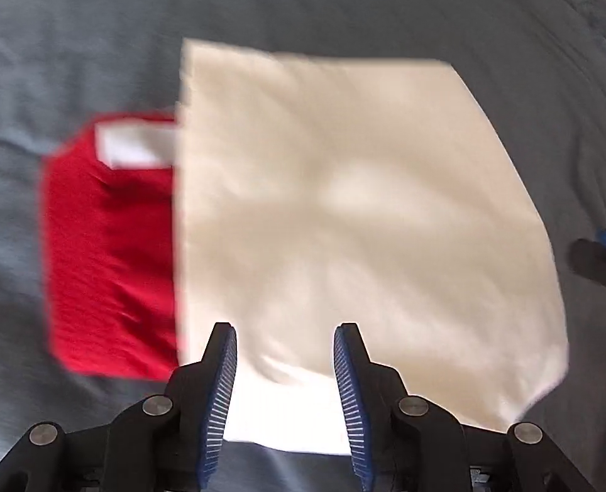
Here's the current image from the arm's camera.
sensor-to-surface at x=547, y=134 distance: 37 cm.
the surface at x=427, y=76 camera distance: 23 cm.
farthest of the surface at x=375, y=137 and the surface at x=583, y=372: The surface at x=583, y=372.
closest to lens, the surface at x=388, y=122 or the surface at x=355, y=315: The surface at x=355, y=315.
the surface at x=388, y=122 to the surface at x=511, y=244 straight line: 10 cm.
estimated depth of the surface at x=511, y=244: 20 cm.
